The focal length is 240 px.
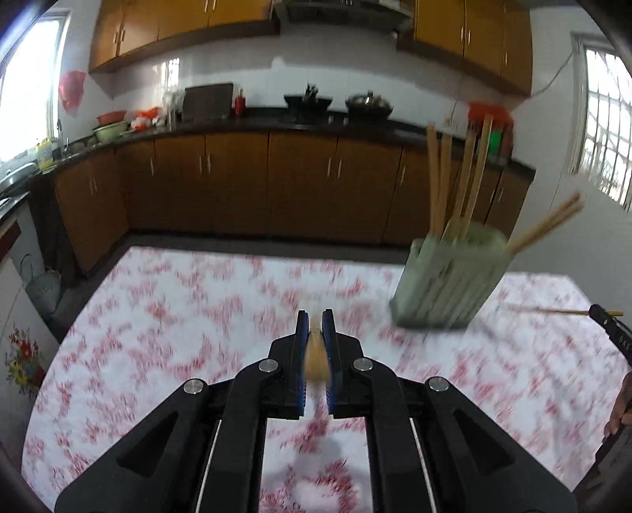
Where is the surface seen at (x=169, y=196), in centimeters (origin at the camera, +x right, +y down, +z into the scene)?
(-95.7, -39.5, 136.1)

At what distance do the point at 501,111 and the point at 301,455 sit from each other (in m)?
2.423

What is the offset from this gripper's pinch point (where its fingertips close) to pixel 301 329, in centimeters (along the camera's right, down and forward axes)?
(-0.6, -0.3, -2.6)

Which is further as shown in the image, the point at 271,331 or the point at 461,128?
the point at 461,128

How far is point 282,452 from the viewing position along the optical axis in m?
0.169

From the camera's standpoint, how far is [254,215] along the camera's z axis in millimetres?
1468

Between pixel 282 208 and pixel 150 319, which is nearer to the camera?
pixel 150 319

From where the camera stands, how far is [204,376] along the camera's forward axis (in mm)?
223

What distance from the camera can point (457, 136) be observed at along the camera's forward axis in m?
1.643

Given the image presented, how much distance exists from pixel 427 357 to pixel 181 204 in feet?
5.225

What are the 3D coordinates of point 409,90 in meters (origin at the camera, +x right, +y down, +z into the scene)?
(0.734, -1.292, 1.467)

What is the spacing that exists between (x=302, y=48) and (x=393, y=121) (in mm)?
903

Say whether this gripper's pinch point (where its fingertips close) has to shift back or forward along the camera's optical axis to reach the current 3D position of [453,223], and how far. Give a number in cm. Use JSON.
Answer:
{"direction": "forward", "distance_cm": 8.2}

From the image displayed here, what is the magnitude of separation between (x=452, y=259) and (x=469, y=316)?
12.7 cm

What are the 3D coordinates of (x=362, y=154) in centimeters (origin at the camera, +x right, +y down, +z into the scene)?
(26.6, -56.8, 126.5)

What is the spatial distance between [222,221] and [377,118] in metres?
1.204

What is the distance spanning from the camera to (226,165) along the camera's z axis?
1276 mm

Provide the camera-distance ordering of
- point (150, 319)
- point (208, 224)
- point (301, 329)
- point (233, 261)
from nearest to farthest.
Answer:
point (301, 329) → point (150, 319) → point (233, 261) → point (208, 224)

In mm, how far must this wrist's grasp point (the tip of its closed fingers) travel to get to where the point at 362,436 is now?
159

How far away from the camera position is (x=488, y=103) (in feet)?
4.676

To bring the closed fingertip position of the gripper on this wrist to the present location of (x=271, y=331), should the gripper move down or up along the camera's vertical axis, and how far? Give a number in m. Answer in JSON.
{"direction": "down", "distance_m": 0.058}

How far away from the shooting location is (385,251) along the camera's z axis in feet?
5.301

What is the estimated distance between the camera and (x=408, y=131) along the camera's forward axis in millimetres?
1649

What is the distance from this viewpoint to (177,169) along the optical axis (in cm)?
126.6

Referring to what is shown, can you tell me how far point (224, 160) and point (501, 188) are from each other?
1.858 m

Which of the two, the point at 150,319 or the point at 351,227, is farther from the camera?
the point at 351,227

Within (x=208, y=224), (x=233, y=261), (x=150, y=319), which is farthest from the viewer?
(x=208, y=224)
